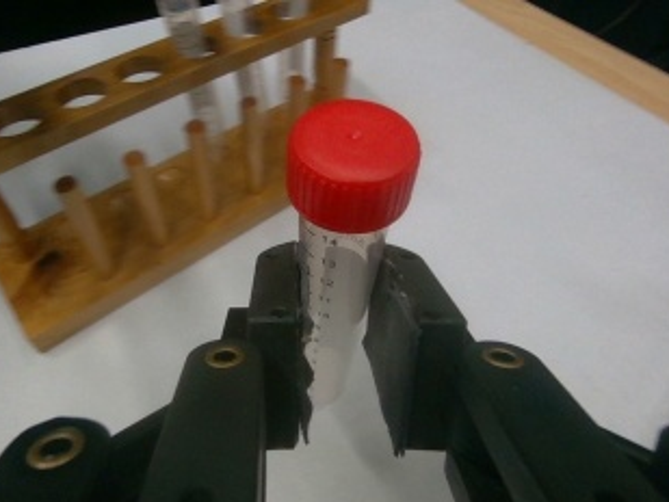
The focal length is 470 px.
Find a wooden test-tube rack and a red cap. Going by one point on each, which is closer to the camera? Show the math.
Wooden test-tube rack: at (74, 265), depth: about 23.5 cm
Red cap: at (351, 146), depth: about 6.9 cm
Compare the depths: 6.9 < 23.5
Closer to the camera: red cap
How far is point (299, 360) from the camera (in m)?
0.077
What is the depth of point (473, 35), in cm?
40.5
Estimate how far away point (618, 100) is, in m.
0.345
